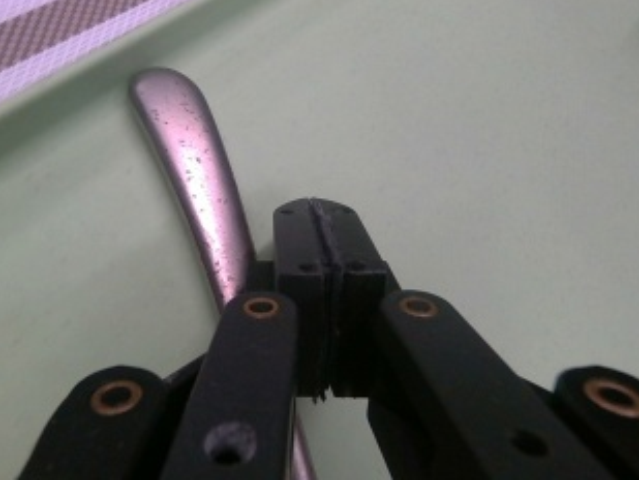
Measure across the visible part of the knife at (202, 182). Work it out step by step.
True size ≈ 1.4 cm
Endpoints: (176, 194), (229, 171)
Size in the image = √((229 − 176)² + (194 − 171)²) = 58 px
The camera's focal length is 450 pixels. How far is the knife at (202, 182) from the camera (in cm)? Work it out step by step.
Distance from the camera = focal length × true size ÷ size in the image = 450 × 1.4 ÷ 58 = 10.9 cm
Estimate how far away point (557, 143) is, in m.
0.160
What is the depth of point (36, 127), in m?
0.097
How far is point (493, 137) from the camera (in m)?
0.150
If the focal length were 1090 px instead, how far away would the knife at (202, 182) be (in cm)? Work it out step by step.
Distance from the camera = focal length × true size ÷ size in the image = 1090 × 1.4 ÷ 58 = 26.3 cm
